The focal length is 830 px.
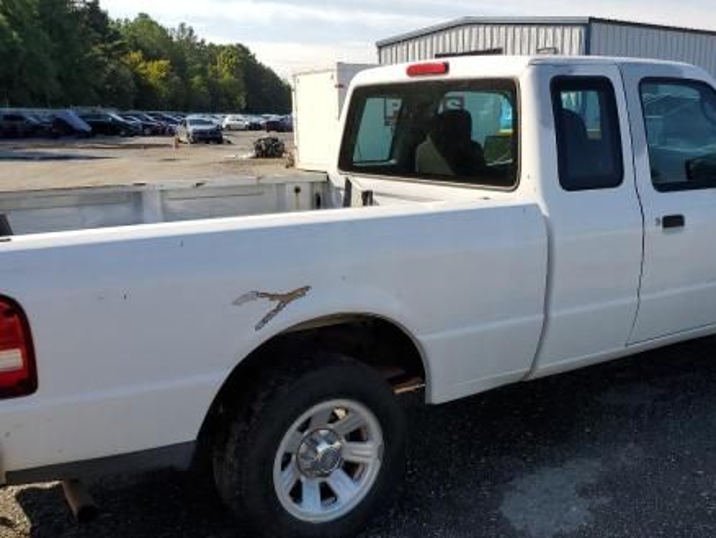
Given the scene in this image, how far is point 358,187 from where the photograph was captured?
16.2 feet

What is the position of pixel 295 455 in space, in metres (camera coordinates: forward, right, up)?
(3.30, -0.25, -0.75)

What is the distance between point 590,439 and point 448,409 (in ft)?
2.87

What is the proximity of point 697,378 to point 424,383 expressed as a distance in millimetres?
2663

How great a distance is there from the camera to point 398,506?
379 cm

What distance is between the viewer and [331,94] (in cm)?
1699

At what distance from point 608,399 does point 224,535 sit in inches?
104

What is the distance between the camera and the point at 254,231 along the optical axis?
301cm

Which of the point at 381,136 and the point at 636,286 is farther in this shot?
the point at 381,136

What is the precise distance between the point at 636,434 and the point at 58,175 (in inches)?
876

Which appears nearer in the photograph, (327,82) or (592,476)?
(592,476)

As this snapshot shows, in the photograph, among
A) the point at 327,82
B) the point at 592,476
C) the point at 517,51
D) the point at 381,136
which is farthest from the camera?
the point at 517,51

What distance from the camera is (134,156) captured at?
114 ft

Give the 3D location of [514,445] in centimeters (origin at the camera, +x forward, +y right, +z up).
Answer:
(443, 85, -96)

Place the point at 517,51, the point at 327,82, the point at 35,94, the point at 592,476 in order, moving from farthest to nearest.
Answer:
the point at 35,94, the point at 517,51, the point at 327,82, the point at 592,476

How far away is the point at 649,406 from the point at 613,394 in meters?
0.25

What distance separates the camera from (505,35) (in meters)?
22.6

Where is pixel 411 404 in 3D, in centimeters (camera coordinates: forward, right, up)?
(509, 33, -84)

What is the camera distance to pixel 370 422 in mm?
3418

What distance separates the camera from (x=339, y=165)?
514cm

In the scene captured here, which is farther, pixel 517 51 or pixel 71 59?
pixel 71 59

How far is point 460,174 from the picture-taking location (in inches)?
169

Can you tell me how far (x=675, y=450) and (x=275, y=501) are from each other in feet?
7.60
